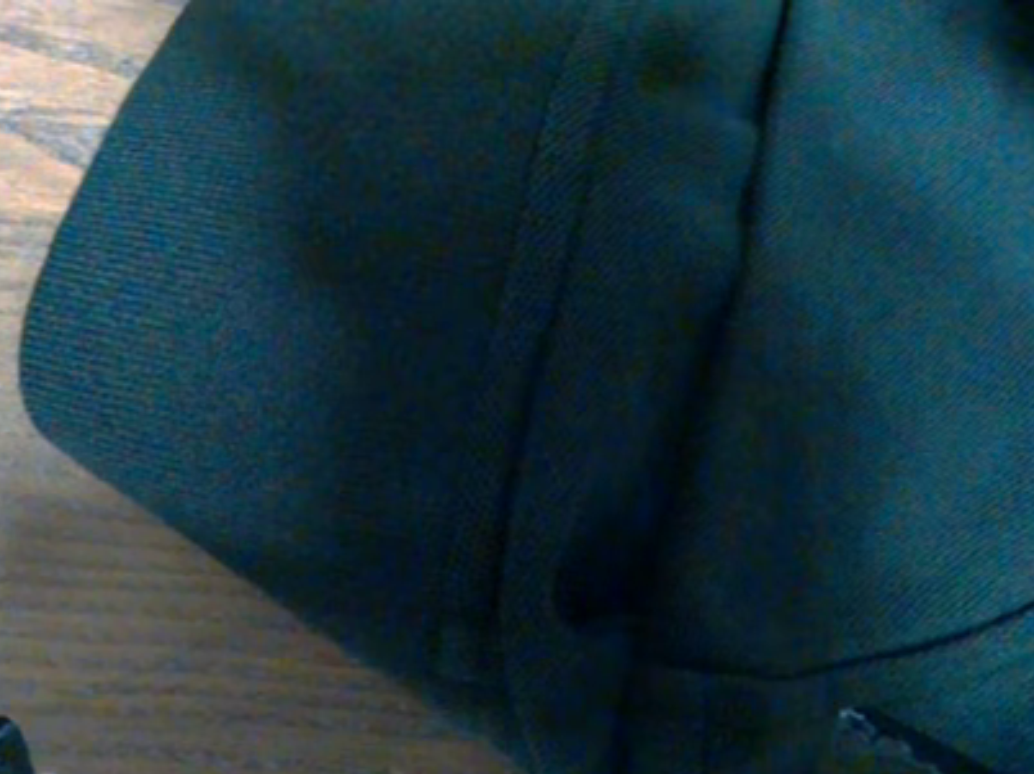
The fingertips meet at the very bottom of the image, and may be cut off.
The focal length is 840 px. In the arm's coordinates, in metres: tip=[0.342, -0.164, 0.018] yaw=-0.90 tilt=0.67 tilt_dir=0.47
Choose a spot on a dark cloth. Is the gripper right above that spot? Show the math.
Dark cloth: at (646, 335)
Where the gripper would land: (393, 733)
Gap right in the picture ≈ 0.031 m
Gap up in the picture ≈ 0.053 m
Picture right, in the arm's axes = (cos(yaw), sin(yaw)) = (cos(-0.90), sin(-0.90)) = (0.622, -0.783)
Picture up, in the arm's axes = (-sin(yaw), cos(yaw)) = (0.783, 0.622)
Move = gap right · picture right + gap up · picture up = 0.031 · (0.622, -0.783) + 0.053 · (0.783, 0.622) = (0.061, 0.009) m
New position = tip + move = (0.342, -0.164) + (0.061, 0.009) = (0.403, -0.155) m
Length of the move = √(0.061² + 0.009²) = 0.062 m
Lined up (within 0.02 m)? 0.062 ≥ 0.02, so no
